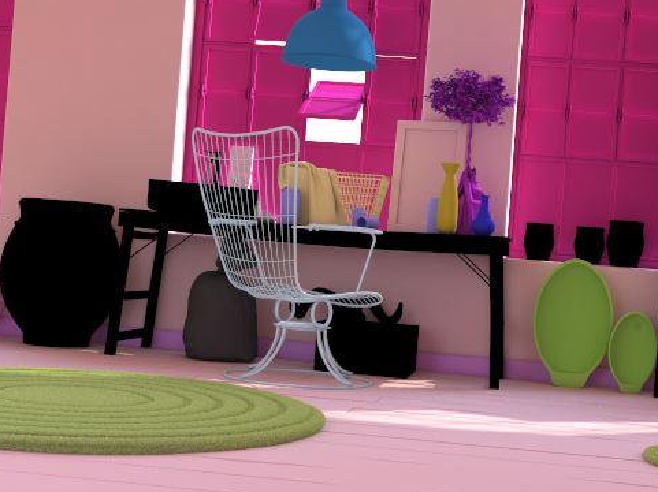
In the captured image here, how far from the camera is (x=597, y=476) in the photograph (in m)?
3.92

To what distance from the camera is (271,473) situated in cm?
360

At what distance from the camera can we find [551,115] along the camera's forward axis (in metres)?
7.28

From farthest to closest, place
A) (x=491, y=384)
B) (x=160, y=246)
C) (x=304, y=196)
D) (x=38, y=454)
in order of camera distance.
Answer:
1. (x=160, y=246)
2. (x=304, y=196)
3. (x=491, y=384)
4. (x=38, y=454)

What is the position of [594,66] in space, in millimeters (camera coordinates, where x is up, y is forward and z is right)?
(1086, 7225, 1601)

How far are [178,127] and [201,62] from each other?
470 mm

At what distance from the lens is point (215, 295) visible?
6825 mm

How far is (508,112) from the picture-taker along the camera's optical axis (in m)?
7.11

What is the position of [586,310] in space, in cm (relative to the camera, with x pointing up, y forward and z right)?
(-38, 696, 149)

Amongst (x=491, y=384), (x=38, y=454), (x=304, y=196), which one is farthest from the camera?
(x=304, y=196)

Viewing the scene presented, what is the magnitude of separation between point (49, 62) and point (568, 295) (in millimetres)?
3483

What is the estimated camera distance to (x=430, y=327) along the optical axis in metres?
7.18

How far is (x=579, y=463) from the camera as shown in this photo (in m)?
4.15

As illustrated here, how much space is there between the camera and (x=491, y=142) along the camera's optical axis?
23.4 feet

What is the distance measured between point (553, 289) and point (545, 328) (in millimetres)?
235

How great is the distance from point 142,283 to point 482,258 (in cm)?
208

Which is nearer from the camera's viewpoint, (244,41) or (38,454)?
(38,454)

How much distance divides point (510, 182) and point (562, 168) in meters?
0.33

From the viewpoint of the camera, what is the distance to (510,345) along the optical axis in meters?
7.09

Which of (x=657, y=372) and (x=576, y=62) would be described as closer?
(x=657, y=372)

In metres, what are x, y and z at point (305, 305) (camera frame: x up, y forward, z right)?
(-0.34, 6.97, -0.13)

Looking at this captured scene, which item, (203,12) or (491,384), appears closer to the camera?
(491,384)

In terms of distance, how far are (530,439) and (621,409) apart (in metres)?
1.41
